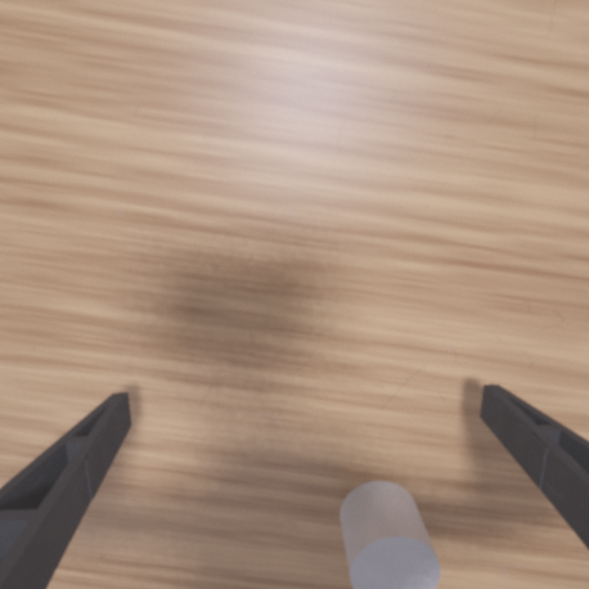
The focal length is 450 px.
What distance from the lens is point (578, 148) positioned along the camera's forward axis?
13.9 cm

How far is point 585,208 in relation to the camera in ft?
0.471

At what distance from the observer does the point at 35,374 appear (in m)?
0.153

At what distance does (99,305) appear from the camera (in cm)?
14.7

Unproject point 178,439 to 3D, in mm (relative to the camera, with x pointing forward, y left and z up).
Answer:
(160, 41, -51)

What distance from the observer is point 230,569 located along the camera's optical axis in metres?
0.175

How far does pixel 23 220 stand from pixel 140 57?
6.2 centimetres

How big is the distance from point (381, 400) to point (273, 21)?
12.3 centimetres

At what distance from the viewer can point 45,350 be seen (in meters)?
0.151

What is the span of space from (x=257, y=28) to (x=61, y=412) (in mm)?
140

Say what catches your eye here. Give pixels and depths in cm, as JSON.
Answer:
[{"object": "cap", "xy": [387, 547], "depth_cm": 14.2}]

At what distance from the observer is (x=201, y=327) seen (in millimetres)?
150

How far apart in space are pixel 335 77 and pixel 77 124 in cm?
7.7

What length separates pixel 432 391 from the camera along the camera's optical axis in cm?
15.8

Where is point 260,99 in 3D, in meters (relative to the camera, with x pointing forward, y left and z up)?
(0.133, 0.010, 0.057)
